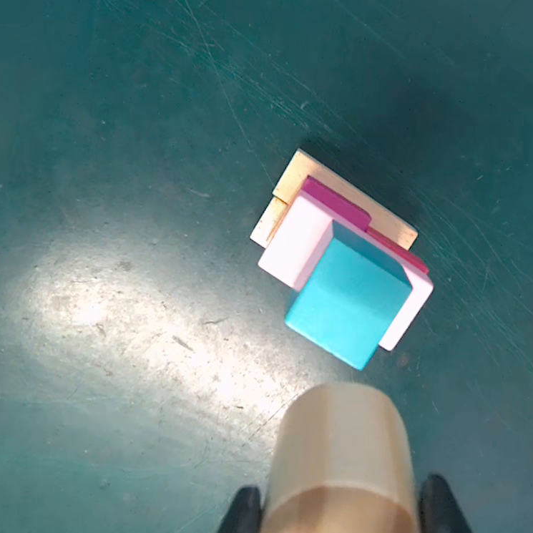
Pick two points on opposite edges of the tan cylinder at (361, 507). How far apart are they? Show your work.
Physical size ≈ 2.6 cm
Opposite edges: (265, 507), (416, 507)
Size in pixels = 416 - 265 = 151 px
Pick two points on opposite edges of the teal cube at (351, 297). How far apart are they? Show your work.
Physical size ≈ 2.9 cm
Opposite edges: (312, 274), (391, 322)
Size in pixels = sqrt((391 - 312)^2 + (322 - 274)^2) = 92 px
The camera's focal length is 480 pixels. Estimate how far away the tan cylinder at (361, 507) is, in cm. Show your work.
Distance from the camera = focal length * physical size / size in pixels = 480 * 2.6 / 151 = 8.3 cm
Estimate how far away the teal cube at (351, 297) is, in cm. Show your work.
Distance from the camera = focal length * physical size / size in pixels = 480 * 2.9 / 92 = 15.1 cm
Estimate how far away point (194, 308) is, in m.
0.275
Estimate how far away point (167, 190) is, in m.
0.261
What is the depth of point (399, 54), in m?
0.246
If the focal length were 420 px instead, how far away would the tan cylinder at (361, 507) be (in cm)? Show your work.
Distance from the camera = focal length * physical size / size in pixels = 420 * 2.6 / 151 = 7.2 cm
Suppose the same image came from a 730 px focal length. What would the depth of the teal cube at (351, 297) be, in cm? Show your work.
Distance from the camera = focal length * physical size / size in pixels = 730 * 2.9 / 92 = 23.0 cm
